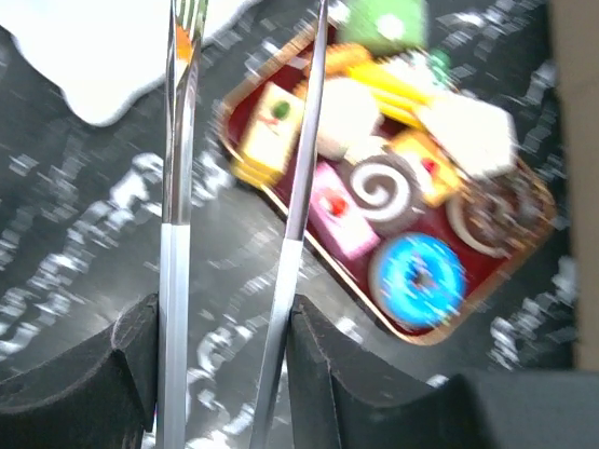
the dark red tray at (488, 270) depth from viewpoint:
14.6 inches.
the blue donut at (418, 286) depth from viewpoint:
13.5 inches.
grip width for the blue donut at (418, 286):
2.8 inches.
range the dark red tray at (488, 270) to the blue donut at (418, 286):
2.8 inches.
